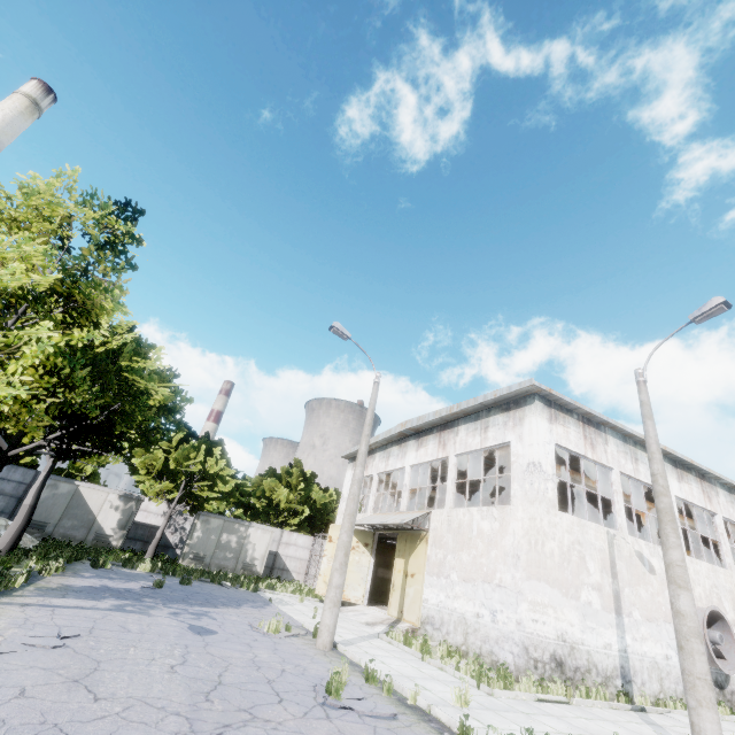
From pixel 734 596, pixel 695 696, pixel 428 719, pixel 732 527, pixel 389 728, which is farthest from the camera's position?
pixel 732 527

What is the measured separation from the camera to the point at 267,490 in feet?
99.8

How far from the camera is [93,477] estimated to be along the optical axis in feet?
110

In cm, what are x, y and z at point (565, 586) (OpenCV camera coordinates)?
(675, 745, 1252)

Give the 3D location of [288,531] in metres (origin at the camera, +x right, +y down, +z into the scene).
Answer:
(-6.56, 13.64, 30.62)

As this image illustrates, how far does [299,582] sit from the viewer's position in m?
29.2

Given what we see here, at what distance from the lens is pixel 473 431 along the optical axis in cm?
1797

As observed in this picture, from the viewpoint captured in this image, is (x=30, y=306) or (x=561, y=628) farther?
(x=561, y=628)

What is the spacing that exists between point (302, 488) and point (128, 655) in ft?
81.5

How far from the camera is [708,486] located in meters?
19.3

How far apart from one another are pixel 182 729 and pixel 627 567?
16072mm

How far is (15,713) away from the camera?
4.14 metres

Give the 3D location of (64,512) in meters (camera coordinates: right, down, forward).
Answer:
(-17.92, 8.60, 21.77)

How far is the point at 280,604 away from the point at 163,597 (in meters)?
6.30

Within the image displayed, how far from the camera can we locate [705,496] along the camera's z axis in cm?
1881

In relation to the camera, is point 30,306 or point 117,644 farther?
point 30,306

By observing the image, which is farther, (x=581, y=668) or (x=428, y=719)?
(x=581, y=668)

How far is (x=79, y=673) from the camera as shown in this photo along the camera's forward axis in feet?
18.0

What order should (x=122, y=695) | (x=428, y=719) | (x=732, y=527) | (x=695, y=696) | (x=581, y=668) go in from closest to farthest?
(x=122, y=695), (x=428, y=719), (x=695, y=696), (x=581, y=668), (x=732, y=527)

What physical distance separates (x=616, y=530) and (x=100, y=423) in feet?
65.5

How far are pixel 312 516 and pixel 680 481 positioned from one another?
2588 centimetres

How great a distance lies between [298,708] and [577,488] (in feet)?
86.6

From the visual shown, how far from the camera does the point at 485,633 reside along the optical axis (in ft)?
43.3
